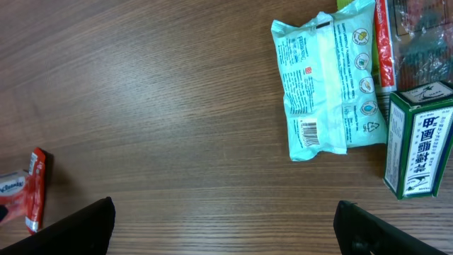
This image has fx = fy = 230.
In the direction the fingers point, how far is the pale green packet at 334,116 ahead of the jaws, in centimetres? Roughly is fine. 11 centimetres
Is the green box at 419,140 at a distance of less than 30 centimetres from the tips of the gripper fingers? Yep
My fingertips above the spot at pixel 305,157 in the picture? Nope
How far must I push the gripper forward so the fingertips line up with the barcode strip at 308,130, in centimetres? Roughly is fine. 11 centimetres
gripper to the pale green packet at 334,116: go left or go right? Right
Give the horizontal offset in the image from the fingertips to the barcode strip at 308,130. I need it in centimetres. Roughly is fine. 7 centimetres right
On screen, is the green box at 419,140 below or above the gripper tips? Above
